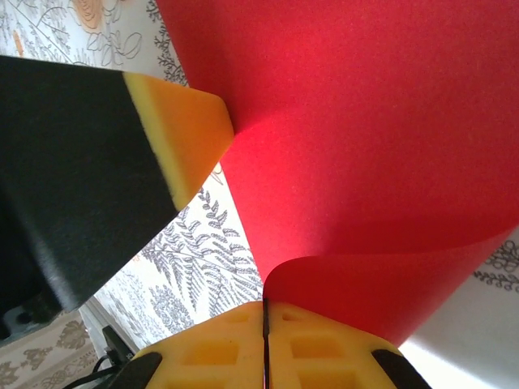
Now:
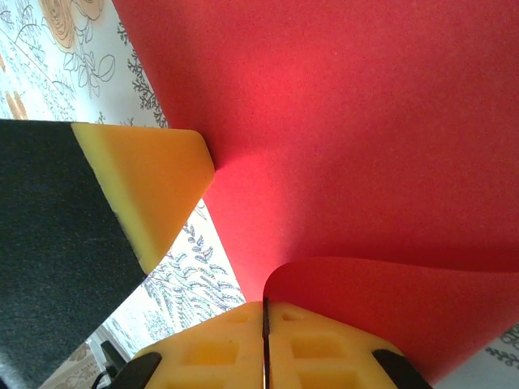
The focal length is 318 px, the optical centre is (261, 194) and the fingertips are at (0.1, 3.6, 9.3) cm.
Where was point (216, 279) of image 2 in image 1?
[229, 242]
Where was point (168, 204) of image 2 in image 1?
[198, 154]
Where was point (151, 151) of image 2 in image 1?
[185, 106]
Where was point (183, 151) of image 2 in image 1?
[210, 112]
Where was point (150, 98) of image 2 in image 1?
[175, 71]
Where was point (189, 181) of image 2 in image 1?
[213, 138]
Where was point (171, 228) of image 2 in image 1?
[199, 175]
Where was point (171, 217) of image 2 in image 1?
[199, 165]
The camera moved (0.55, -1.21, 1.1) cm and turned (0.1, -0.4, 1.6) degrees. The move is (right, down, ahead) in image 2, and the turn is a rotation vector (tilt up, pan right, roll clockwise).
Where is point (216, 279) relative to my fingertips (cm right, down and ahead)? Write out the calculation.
Same point in image 1: (229, 242)
Lens distortion: small
Corrected for the turn = (229, 242) rotated by (-0.1, 0.4, -1.6) degrees = (233, 243)
Parallax in y = 243 − 279 = -36 px
Pixels from centre = 243 − 194 = 49 px
Depth = (focal length × move down − pixels from centre × move ahead) ÷ parallax = (318 × (-1.21) − 49 × 1.1) ÷ (-36) = (-384.78 − 53.9) ÷ (-36) = -438.68 ÷ (-36) = 12.2 cm
Right of the camera = (x − centre x) × depth ÷ focal length = (216 − 261) × 12.2 ÷ 318 = -1.7 cm
Down from the camera = (y − centre y) × depth ÷ focal length = (279 − 194) × 12.2 ÷ 318 = 3.3 cm
Offset = (right, down, depth) − fingertips = (-1.7, 3.3, 12.2) − (0.1, 3.6, 9.3) = (-1.8, -0.3, 2.9) cm
If I closed now, would that point be between the fingertips? no
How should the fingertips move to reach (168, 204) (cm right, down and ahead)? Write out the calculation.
Same point in image 1: (198, 154)
Lens distortion: small
Corrected for the turn = (198, 154) rotated by (-0.1, 0.4, -1.6) degrees = (199, 156)
Parallax in y = 156 − 204 = -48 px
Pixels from centre = 156 − 194 = -38 px
Depth = (focal length × move down − pixels from centre × move ahead) ÷ parallax = (318 × (-1.21) − (-38) × 1.1) ÷ (-48) = (-384.78 − (-41.8)) ÷ (-48) = -342.98 ÷ (-48) = 7.1 cm
Right of the camera = (x − centre x) × depth ÷ focal length = (168 − 261) × 7.1 ÷ 318 = -2.1 cm
Down from the camera = (y − centre y) × depth ÷ focal length = (204 − 194) × 7.1 ÷ 318 = 0.2 cm
Offset = (right, down, depth) − fingertips = (-2.1, 0.2, 7.1) − (0.1, 3.6, 9.3) = (-2.2, -3.4, -2.2) cm
If I closed now, would that point be between the fingertips? no
